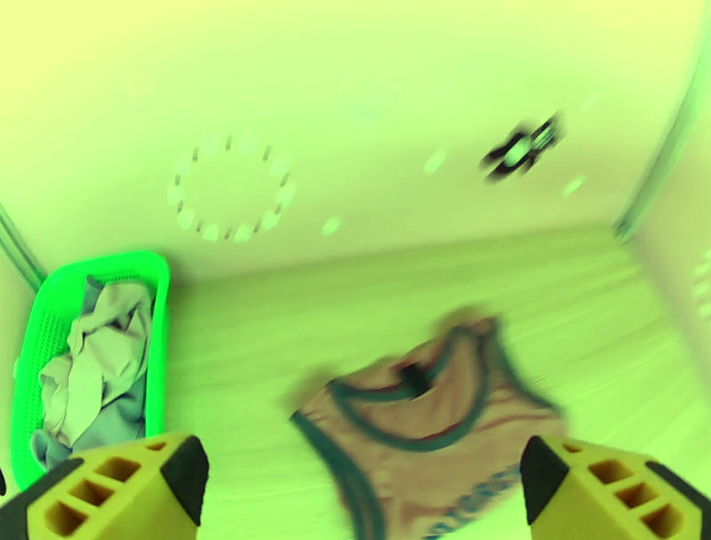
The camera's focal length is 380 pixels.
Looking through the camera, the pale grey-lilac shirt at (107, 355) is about 14.6 inches away.
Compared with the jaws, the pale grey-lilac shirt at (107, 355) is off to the left.
